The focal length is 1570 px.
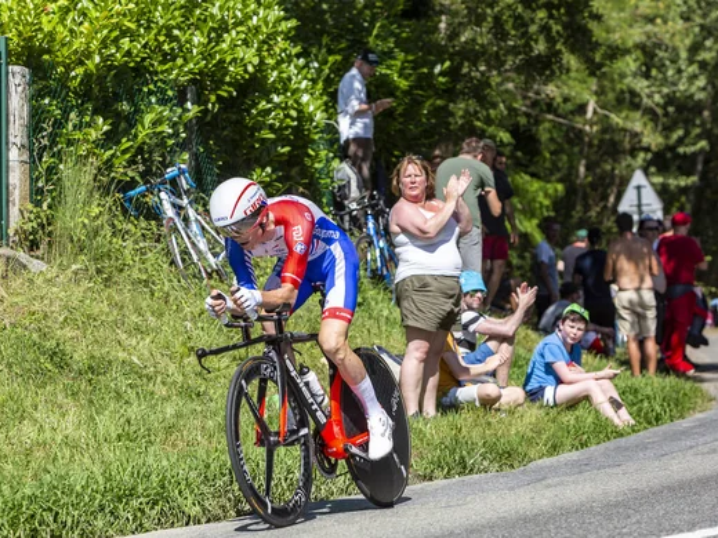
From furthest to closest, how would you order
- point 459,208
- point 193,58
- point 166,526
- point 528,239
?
point 528,239 > point 193,58 > point 459,208 > point 166,526

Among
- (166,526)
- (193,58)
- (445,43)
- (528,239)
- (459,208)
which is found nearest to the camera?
(166,526)

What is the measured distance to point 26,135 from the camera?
1358cm

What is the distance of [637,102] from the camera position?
146 feet

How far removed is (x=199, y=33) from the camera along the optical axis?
50.3 feet

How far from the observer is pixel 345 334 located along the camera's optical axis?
26.7ft

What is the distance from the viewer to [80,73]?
46.2 ft

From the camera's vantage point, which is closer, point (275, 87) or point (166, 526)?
point (166, 526)

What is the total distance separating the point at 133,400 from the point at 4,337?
1.23 m

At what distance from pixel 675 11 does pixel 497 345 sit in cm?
3224

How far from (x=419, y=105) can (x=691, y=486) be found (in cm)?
1199

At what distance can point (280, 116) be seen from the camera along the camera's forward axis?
636 inches

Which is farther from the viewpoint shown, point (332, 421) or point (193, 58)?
point (193, 58)

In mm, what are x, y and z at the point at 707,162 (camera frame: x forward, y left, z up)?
(47458, -10559, 3241)

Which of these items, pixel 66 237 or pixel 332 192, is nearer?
pixel 66 237

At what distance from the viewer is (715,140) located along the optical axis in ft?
150

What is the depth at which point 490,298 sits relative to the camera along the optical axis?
17.2m

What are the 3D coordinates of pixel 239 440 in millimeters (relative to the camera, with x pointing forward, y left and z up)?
(7547, 574, -826)

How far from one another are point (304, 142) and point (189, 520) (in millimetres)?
9091

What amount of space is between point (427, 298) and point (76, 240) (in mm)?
3820

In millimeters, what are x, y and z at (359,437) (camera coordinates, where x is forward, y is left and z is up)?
(8328, -4, -898)

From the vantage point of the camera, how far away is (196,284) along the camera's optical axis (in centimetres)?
1420

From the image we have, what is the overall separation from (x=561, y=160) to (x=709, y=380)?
2373 centimetres
